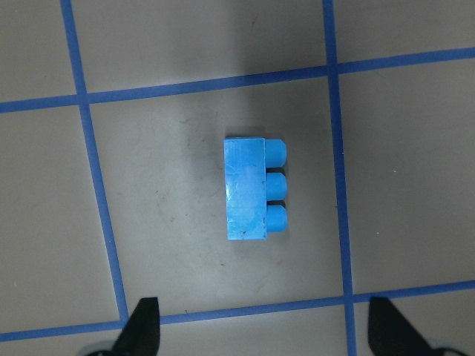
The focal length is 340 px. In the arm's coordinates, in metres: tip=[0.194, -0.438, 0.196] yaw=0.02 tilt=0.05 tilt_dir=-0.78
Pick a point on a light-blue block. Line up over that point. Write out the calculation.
Light-blue block: at (251, 187)
Going straight down, the gripper lands at: (248, 216)
Error right in the picture ≈ 0.004 m
Error up in the picture ≈ 0.028 m
Picture right, in the arm's axes = (cos(yaw), sin(yaw)) = (cos(0.02), sin(0.02)) = (1.000, 0.020)
Picture up, in the arm's axes = (-sin(yaw), cos(yaw)) = (-0.020, 1.000)
Move = error right × picture right + error up × picture up = 0.004 × (1.000, 0.020) + 0.028 × (-0.020, 1.000) = (0.003, 0.028) m
New position = tip + move = (0.194, -0.438) + (0.003, 0.028) = (0.197, -0.410) m
Length of the move = √(0.003² + 0.028²) = 0.028 m
Lined up before the move (within 0.02 m)? 0.028 ≥ 0.02, so no
